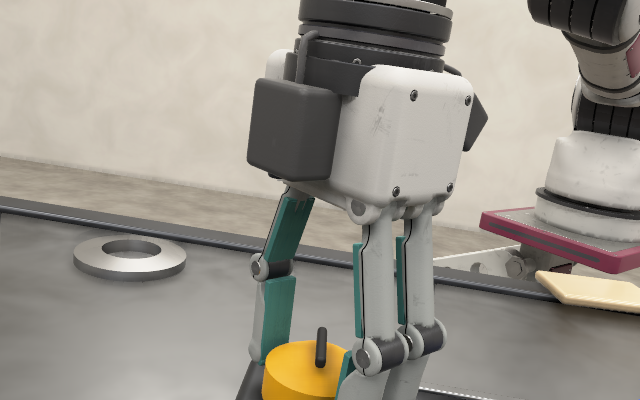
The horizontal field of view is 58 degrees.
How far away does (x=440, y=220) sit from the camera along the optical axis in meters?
4.324

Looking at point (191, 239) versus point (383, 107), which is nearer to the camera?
point (383, 107)

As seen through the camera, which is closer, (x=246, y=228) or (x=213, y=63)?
(x=246, y=228)

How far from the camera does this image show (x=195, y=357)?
13.65 inches

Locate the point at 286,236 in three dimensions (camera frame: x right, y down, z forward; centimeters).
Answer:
(-1.7, 1.9, 29.1)

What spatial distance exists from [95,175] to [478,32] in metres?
2.996

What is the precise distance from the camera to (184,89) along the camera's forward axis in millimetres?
4260

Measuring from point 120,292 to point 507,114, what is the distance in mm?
4049

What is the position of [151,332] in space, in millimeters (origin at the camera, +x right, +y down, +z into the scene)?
(-109, 85, 369)

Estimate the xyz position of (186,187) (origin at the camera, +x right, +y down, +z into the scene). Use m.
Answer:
(-1.020, -0.096, 4.369)

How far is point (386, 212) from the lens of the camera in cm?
22.2

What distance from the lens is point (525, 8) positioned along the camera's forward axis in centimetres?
395.7

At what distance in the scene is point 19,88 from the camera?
14.288ft

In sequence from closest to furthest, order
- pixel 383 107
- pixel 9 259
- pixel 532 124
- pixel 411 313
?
pixel 383 107 → pixel 411 313 → pixel 9 259 → pixel 532 124

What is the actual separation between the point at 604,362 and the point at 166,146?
165.75 inches

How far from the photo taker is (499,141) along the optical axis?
4.164 m

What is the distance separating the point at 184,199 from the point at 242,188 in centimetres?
52.3

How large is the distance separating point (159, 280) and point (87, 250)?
0.068 m

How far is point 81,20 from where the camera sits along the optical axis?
4.209 metres

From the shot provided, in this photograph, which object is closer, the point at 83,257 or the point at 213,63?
the point at 83,257

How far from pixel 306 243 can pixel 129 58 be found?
2.038 m

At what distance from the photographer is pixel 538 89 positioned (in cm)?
406.6

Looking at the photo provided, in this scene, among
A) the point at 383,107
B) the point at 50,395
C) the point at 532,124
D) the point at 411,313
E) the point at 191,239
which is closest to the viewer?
the point at 383,107
